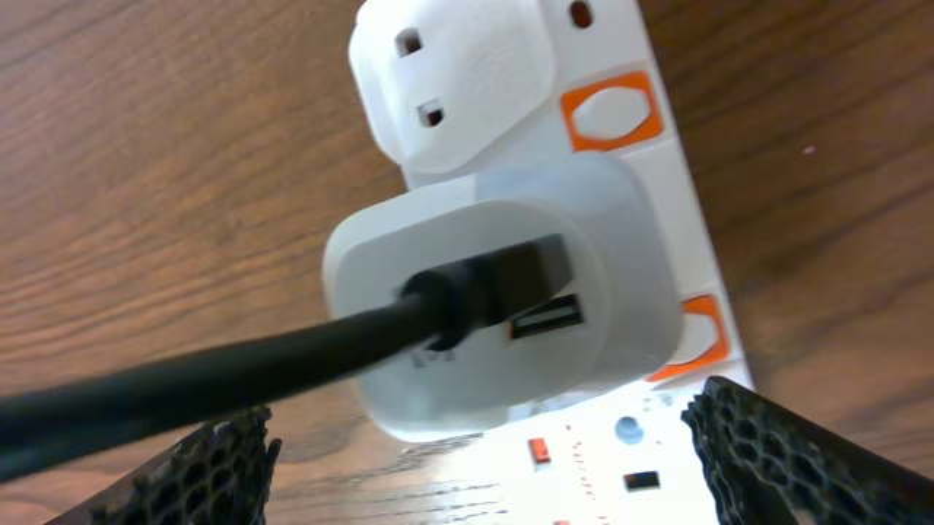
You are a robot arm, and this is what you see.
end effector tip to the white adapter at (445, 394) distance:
1.3 centimetres
